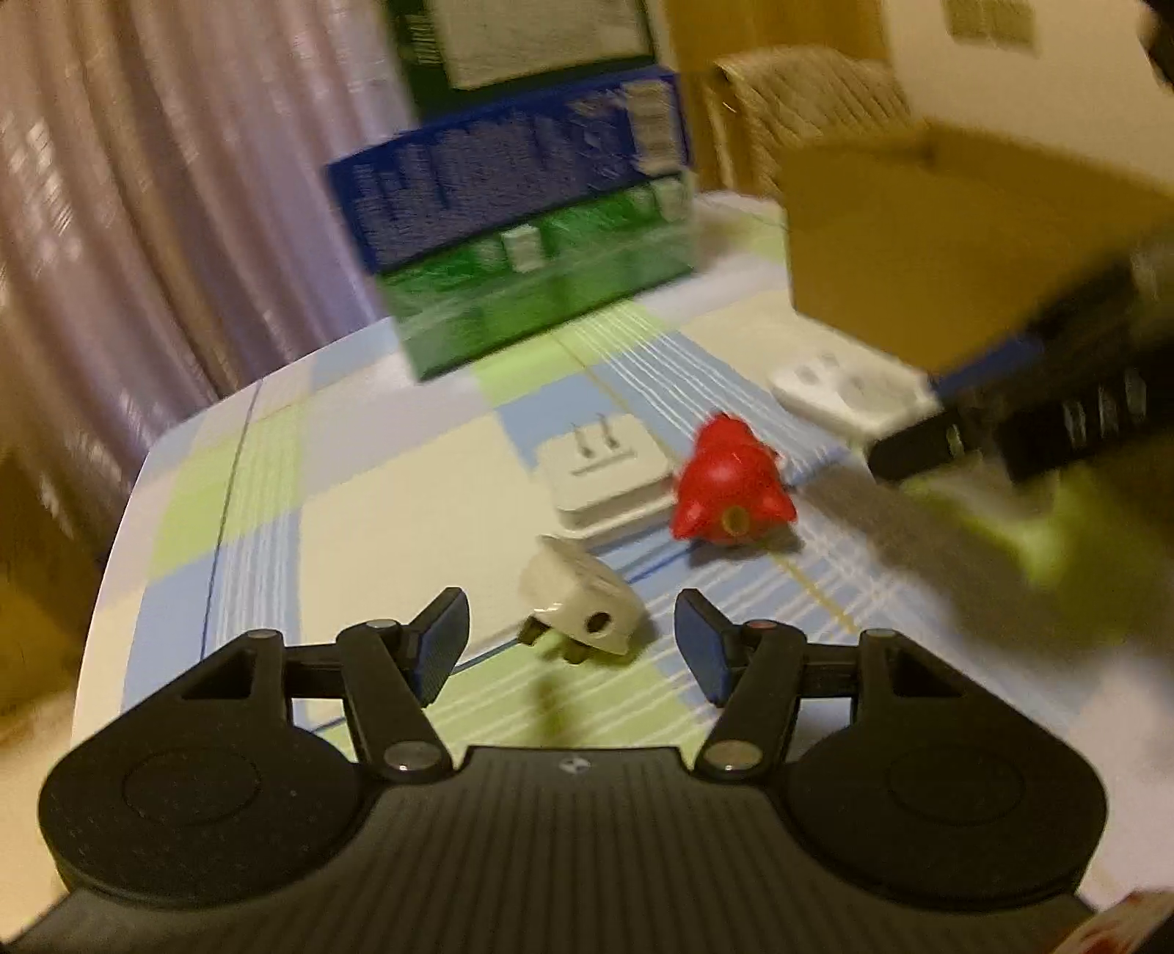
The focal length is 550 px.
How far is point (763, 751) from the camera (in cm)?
6.1
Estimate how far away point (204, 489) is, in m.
0.384
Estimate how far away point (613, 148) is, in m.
0.369
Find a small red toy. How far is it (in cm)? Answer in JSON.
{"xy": [731, 498], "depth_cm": 21.0}
